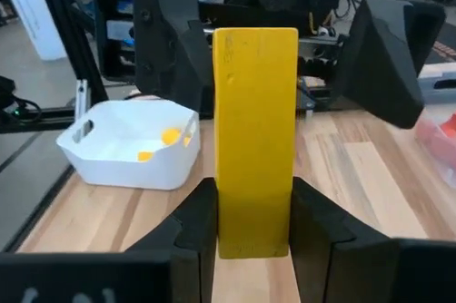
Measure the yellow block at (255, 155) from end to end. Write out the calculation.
True span ≈ 7.2 cm
Edges: (255, 28), (255, 257)
Span in the image = 257 - 28 = 229 px
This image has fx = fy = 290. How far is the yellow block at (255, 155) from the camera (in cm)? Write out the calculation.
Distance from the camera = focal length × true span / span in the image = 290 × 7.2 / 229 = 9.1 cm
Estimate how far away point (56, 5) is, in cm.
48.4
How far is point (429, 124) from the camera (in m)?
0.411
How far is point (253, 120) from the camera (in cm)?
8.9
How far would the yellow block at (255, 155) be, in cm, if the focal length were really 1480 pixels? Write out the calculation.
Distance from the camera = focal length × true span / span in the image = 1480 × 7.2 / 229 = 46.5 cm
